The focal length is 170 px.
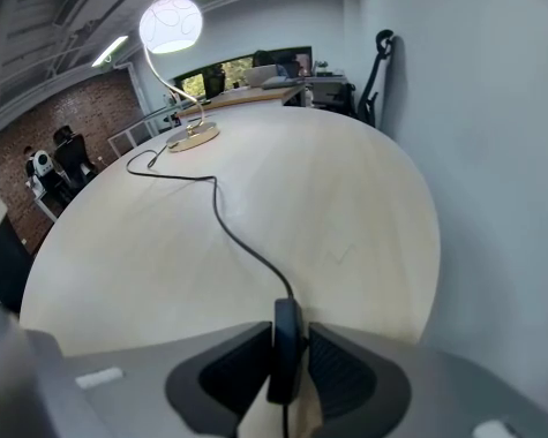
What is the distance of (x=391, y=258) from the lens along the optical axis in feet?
0.419

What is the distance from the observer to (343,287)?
118 millimetres

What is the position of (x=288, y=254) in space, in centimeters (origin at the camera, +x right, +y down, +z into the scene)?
(1.3, 3.0, 14.8)

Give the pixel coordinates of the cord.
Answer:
[223,225]

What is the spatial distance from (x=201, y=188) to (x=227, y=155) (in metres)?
0.111

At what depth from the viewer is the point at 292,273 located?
0.134 metres

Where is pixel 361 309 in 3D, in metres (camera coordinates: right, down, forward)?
(0.061, 0.063, 0.103)

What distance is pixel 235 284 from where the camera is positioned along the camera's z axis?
0.441 ft

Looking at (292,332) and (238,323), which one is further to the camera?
(238,323)

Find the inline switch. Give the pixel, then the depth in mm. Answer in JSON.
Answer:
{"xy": [285, 342], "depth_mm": 88}

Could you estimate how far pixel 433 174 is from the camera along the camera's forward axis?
55.7cm

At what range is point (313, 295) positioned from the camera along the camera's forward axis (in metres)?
0.117

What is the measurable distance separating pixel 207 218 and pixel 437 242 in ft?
0.823

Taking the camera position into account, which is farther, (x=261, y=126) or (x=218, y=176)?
(x=261, y=126)

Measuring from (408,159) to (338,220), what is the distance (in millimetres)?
217

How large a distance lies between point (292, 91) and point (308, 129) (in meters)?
1.030

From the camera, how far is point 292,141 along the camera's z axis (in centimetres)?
33.9

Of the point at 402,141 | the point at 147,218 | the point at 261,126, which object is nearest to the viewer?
the point at 147,218

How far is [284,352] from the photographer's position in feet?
0.278
